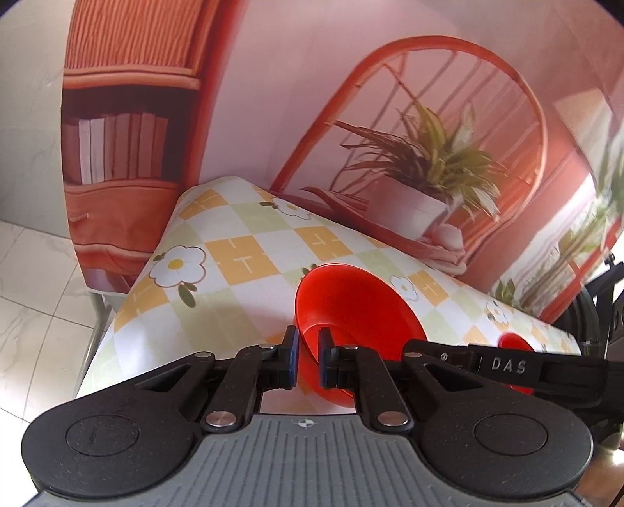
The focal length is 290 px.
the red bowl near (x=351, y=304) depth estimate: 22.3cm.
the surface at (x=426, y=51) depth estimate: 25.2cm.
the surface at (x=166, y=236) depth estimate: 29.2cm.
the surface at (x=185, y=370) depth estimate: 8.5cm.
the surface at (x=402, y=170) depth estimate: 40.1cm.
